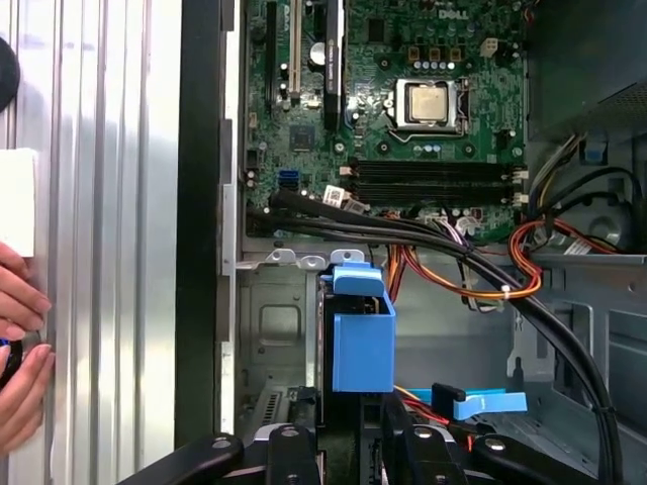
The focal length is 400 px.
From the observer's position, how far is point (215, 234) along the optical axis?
188 millimetres

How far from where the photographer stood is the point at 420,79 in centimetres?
34.7

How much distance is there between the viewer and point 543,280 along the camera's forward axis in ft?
1.064

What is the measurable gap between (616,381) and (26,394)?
438 millimetres

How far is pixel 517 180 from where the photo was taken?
0.337 m

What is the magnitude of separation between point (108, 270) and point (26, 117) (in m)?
0.158

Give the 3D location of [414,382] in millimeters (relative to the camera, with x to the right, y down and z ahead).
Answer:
(83, 122, 362)

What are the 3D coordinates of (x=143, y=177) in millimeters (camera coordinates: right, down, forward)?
(-164, -64, 360)

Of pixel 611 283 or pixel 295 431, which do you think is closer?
pixel 295 431

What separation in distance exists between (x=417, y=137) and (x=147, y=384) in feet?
1.068

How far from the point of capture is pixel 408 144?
34.9 centimetres

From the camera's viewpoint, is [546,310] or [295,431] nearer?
[295,431]

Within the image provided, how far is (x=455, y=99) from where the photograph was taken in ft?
1.140

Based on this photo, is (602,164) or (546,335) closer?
(546,335)

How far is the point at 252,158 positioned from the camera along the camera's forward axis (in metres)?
0.341

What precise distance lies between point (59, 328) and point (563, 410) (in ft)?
1.393

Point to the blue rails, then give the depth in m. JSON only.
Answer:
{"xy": [362, 334], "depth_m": 0.128}

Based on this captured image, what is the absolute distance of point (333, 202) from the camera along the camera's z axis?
28.0 cm
